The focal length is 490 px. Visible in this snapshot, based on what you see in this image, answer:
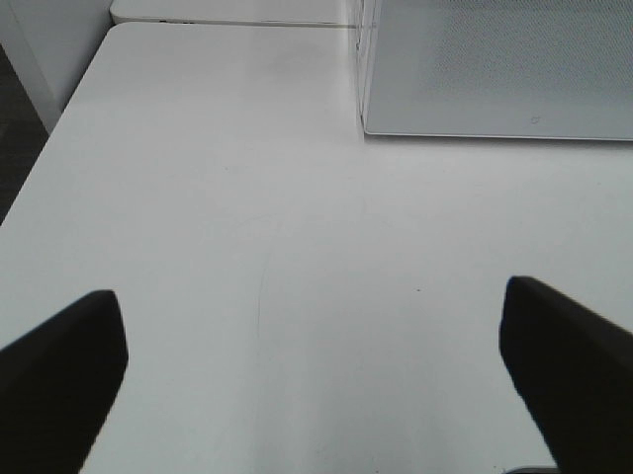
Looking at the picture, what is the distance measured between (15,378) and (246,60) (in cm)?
61.5

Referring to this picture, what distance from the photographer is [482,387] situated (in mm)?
369

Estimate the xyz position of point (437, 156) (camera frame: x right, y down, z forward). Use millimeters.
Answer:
(134, -64, 532)

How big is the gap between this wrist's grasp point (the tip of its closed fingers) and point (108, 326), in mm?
48

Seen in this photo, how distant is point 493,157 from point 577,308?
46.3 centimetres

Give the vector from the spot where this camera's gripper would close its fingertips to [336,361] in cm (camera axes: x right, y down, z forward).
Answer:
(1.7, 8.2, 25.8)

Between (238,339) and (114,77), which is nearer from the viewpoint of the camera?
(238,339)

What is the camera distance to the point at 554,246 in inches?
17.92

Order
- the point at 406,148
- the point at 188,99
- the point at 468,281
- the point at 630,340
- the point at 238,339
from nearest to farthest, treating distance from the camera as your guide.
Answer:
the point at 630,340, the point at 238,339, the point at 468,281, the point at 406,148, the point at 188,99

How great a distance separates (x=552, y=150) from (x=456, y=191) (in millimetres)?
131

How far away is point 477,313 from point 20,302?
1.246 ft

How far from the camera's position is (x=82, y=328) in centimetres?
10.1

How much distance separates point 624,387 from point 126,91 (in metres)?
0.617

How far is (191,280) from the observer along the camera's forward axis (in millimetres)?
425

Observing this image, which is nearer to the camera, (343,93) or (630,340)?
(630,340)

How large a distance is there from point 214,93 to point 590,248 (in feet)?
1.457

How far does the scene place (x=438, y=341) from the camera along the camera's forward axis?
0.392 m

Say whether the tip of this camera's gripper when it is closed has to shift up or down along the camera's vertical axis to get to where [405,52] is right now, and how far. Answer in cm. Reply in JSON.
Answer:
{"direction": "up", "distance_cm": 18.3}

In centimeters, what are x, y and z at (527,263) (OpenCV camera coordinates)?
(19.2, 4.3, 44.3)

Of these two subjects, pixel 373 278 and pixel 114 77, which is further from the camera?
pixel 114 77

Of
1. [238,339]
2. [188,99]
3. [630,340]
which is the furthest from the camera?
[188,99]

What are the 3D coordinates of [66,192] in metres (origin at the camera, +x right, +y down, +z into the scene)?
(-0.247, -0.023, 0.491)

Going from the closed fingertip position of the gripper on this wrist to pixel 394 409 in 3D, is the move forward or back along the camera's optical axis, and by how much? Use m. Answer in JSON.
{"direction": "forward", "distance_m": 0.236}

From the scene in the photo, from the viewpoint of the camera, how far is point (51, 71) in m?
0.566

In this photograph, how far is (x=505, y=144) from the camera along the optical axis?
54.5 centimetres

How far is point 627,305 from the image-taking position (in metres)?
0.416

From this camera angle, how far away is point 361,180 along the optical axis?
0.508 meters
